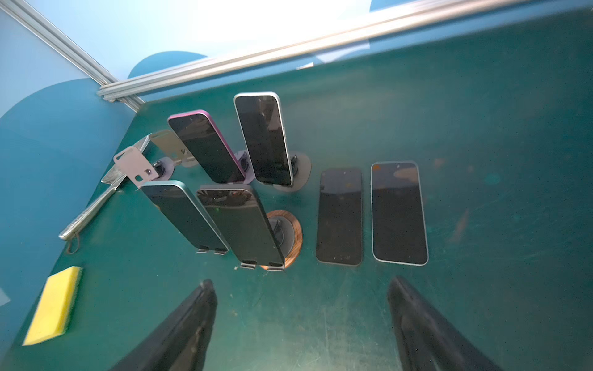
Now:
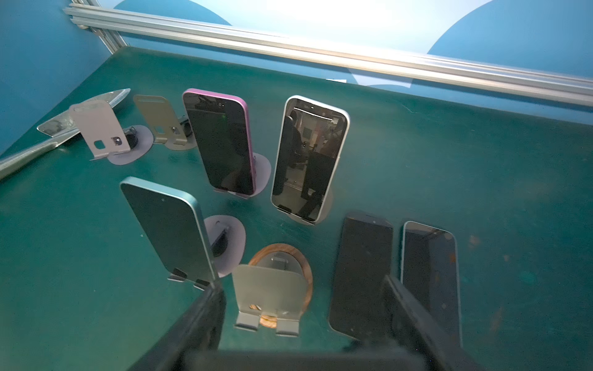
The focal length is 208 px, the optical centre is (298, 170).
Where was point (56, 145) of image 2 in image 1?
[115, 188]
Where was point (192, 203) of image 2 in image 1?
[181, 186]
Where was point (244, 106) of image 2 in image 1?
[206, 114]
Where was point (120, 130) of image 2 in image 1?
[148, 164]
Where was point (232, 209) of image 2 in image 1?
hidden
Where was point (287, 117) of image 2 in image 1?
[240, 112]
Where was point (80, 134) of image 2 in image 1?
[126, 177]
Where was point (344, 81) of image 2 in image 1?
[311, 64]
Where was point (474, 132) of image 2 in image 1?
[435, 65]
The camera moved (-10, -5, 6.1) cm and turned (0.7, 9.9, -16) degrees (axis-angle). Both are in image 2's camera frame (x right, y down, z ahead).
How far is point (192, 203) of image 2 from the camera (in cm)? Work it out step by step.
Same point in image 1: (181, 186)
Lens distortion: small
Without the rotation = (181, 186) rotated by (-0.7, -9.9, 16) degrees = (128, 148)
Parallax in x = 128 - 192 = -64 px
Pixels from centre = 128 - 298 = -170 px
Depth = (focal length * move right - pixels from centre * move ahead) / parallax = (208 * (-10) - (-170) * 6.1) / (-64) = (-2080 - (-1037)) / (-64) = -1043 / (-64) = 16.3 cm
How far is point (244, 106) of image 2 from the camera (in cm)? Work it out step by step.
Same point in image 1: (206, 114)
Lens distortion: small
Without the rotation = (206, 114) rotated by (-0.7, -9.9, 16) degrees = (181, 81)
Parallax in x = 181 - 244 = -63 px
Pixels from centre = 181 - 298 = -117 px
Depth = (focal length * move right - pixels from centre * move ahead) / parallax = (208 * (-10) - (-117) * 6.1) / (-63) = (-2080 - (-713.7)) / (-63) = -1366.3 / (-63) = 21.7 cm
